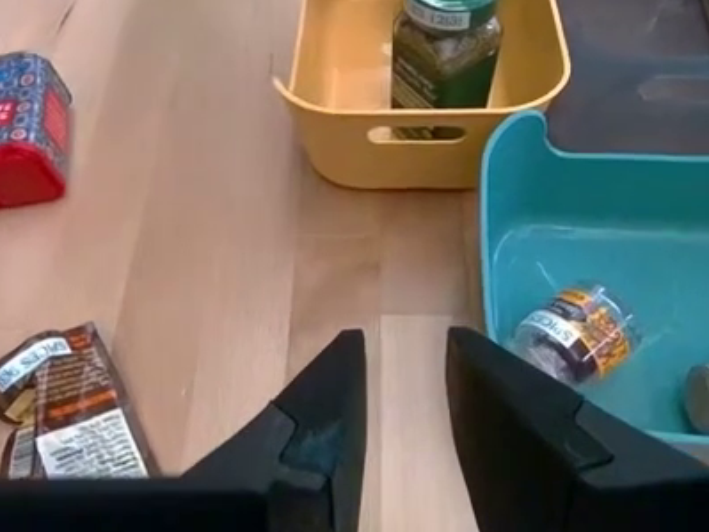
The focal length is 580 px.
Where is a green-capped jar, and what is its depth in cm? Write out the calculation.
Position in the image: (446, 27)
Opposite edges: (395, 27), (502, 32)
Span in the image = √((502 − 395)² + (32 − 27)²) = 107 px
Real span ≈ 5.3 cm
Distance = focal length × real span ÷ span in the image = 580 × 5.3 ÷ 107 = 28.7 cm
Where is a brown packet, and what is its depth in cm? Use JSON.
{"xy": [91, 445], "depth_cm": 26.5}
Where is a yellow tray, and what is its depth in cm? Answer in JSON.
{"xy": [336, 93], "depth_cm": 39.0}
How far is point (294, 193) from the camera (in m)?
0.35
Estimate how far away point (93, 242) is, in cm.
34.3
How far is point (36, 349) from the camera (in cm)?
27.6
